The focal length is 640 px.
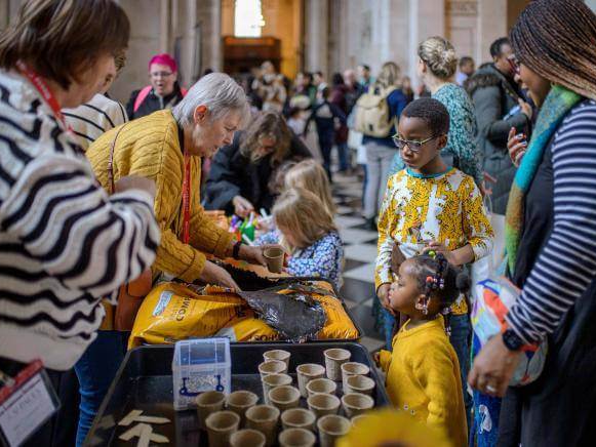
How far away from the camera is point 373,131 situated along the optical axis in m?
7.37

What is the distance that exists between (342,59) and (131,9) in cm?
1478

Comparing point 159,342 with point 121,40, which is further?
point 159,342

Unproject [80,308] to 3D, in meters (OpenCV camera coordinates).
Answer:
(-0.50, 0.20, 1.49)

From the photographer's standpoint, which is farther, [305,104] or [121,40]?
[305,104]

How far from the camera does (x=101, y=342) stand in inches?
98.1

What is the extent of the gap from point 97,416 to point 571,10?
1576mm

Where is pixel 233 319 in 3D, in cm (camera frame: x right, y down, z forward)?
(-21, 32, 215)

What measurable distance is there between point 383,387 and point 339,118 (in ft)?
34.5

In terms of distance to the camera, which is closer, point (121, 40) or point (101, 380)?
point (121, 40)

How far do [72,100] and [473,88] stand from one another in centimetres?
375

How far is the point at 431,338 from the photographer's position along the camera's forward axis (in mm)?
2063

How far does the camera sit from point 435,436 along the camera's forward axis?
3.57 ft

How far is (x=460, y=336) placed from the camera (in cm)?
282

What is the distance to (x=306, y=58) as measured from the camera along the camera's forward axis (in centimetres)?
2333

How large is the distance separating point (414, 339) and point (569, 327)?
55cm

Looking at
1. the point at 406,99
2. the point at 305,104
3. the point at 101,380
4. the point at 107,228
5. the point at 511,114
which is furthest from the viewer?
the point at 305,104

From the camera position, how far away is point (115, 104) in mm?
3267

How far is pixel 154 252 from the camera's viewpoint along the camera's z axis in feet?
4.90

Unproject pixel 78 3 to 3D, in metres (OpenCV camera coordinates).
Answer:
(-0.49, -0.49, 1.45)

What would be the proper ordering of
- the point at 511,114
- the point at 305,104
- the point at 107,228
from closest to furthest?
the point at 107,228 < the point at 511,114 < the point at 305,104

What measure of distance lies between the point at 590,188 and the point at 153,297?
1.42 meters

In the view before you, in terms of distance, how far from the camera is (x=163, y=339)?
2.04 meters
